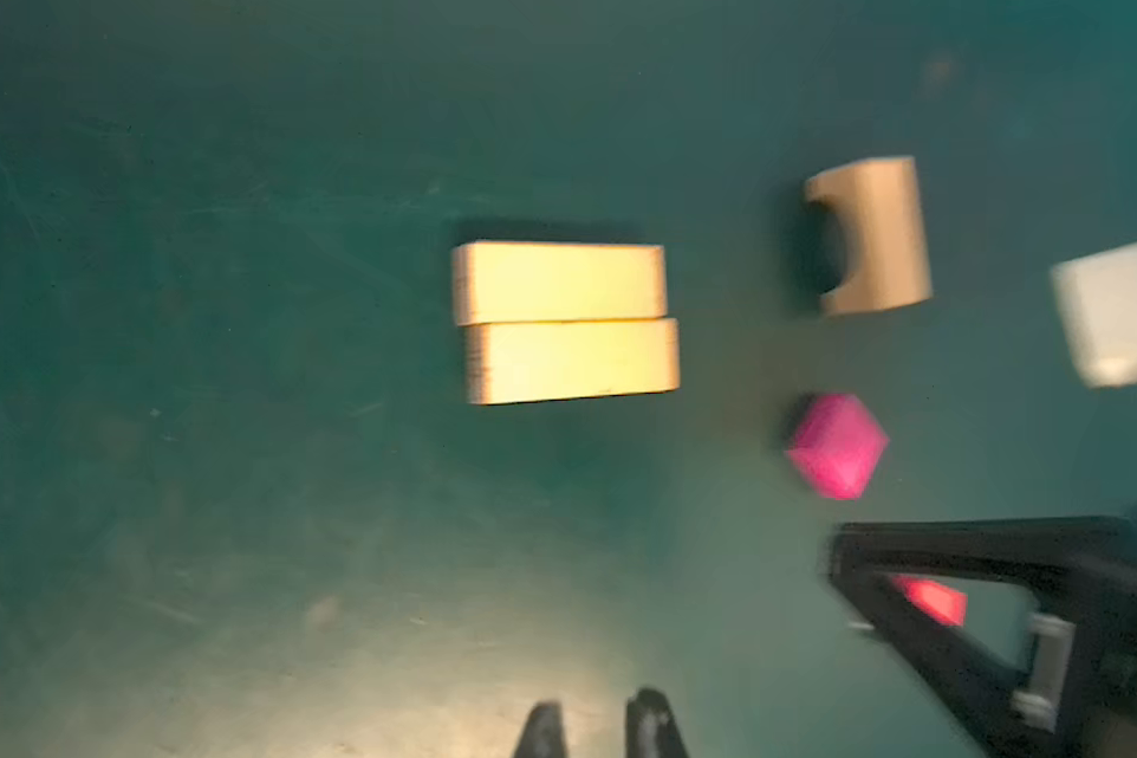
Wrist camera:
Input: Can you tell me which is farther away, the magenta cube at (840, 438) or the tan notched block at (526, 360)?
Output: magenta cube
Input: Width across the magenta cube at (840, 438), please. Report lengths in mm.
Output: 38
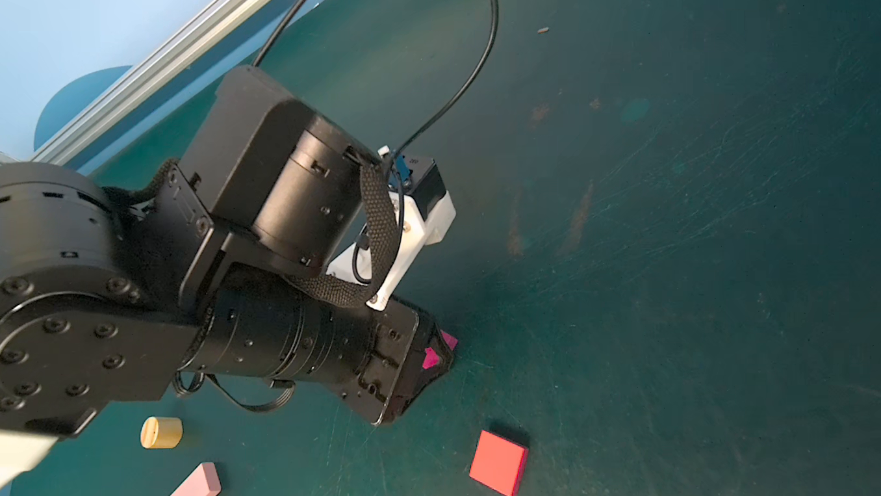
Input: Width across the red cube, please. Report lengths in mm.
Output: 31
